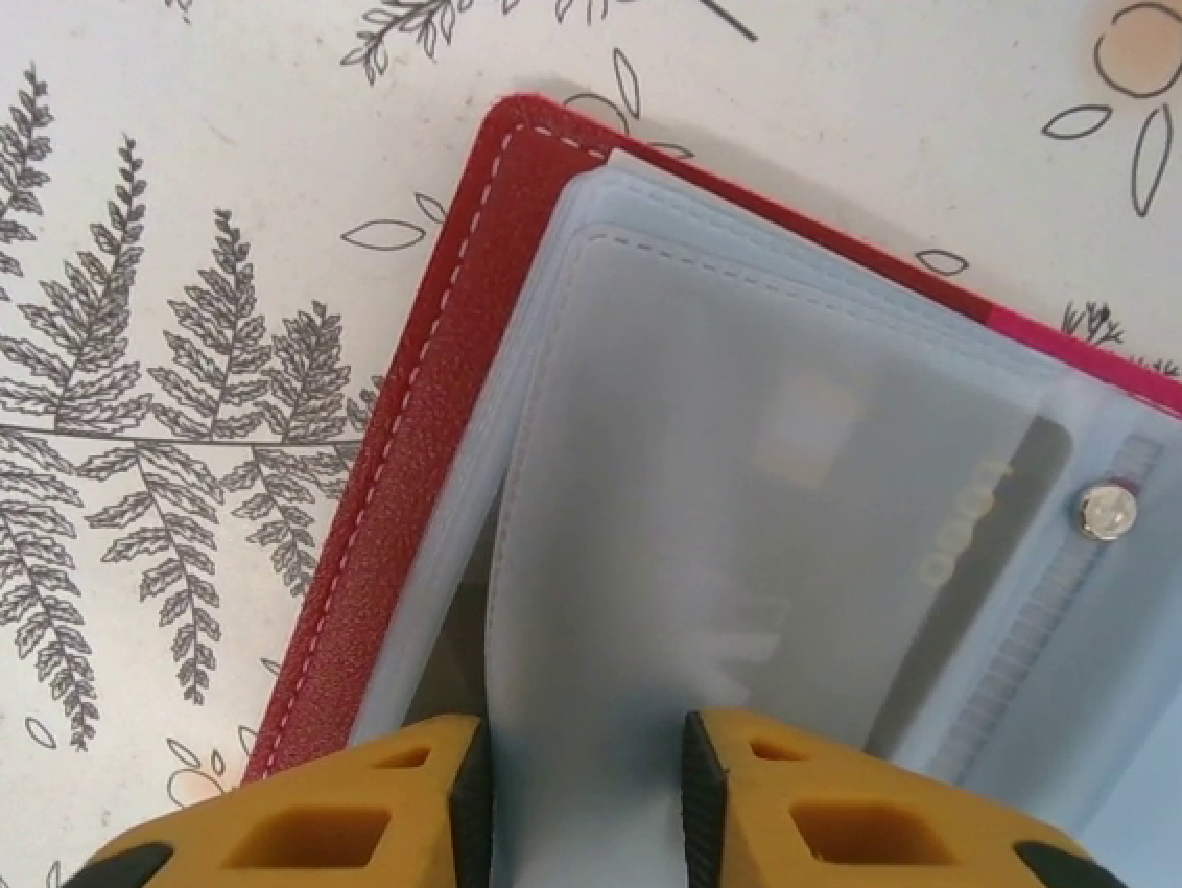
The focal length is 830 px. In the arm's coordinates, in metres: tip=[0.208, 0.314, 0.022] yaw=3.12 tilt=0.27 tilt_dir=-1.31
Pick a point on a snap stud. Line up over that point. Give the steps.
Snap stud: pixel (1107, 510)
Spot straight below the gripper: (590, 750)
Error right in the image ≈ 0.057 m
Error up in the image ≈ 0.027 m
Image right, in the arm's axes = (cos(yaw), sin(yaw)) = (cos(3.12), sin(3.12)) = (-1.000, 0.022)
Image up, in the arm's axes = (-sin(yaw), cos(yaw)) = (-0.022, -1.000)
Move = error right × image right + error up × image up = 0.057 × (-1.000, 0.022) + 0.027 × (-0.022, -1.000) = (-0.058, -0.026) m
New position = tip + move = (0.208, 0.314) + (-0.058, -0.026) = (0.150, 0.288) m
Distance to move = √((-0.058)² + (-0.026)²) = 0.064 m
Lined up to begin with (within 0.02 m)? 0.064 ≥ 0.02, so no
